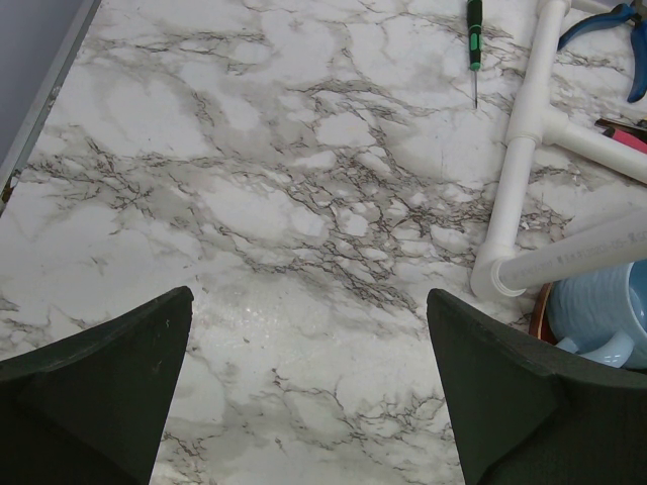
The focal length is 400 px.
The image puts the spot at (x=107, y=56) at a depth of 379 millimeters.
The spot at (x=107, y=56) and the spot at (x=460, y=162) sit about 362 millimeters from each other.
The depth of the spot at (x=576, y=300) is 327 millimeters.
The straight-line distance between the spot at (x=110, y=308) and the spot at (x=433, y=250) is 283 millimeters.
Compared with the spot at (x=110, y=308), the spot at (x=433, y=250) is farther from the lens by 53 millimeters.
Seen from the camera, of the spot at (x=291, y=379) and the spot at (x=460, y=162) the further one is the spot at (x=460, y=162).
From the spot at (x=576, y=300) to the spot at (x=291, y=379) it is 245 millimeters.
